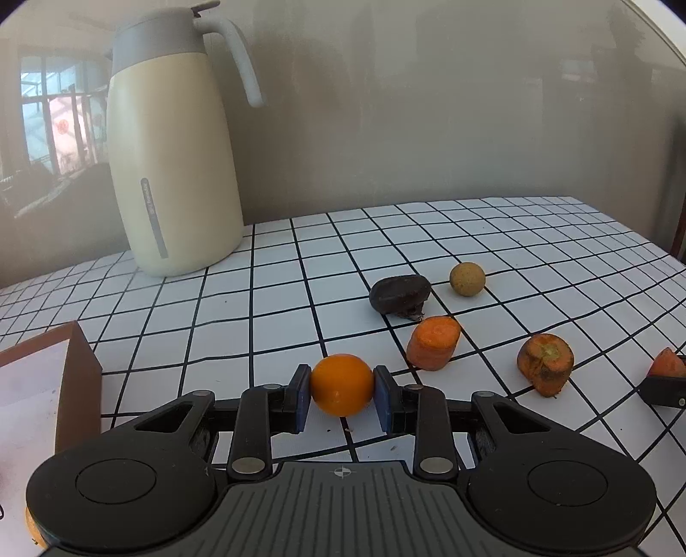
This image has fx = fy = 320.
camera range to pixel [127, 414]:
157 millimetres
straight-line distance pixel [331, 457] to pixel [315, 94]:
394 millimetres
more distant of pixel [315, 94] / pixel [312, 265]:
pixel [315, 94]
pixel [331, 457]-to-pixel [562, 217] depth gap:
249 millimetres
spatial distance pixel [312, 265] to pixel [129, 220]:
190 millimetres
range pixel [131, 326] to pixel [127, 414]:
98 millimetres
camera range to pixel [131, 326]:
229 millimetres
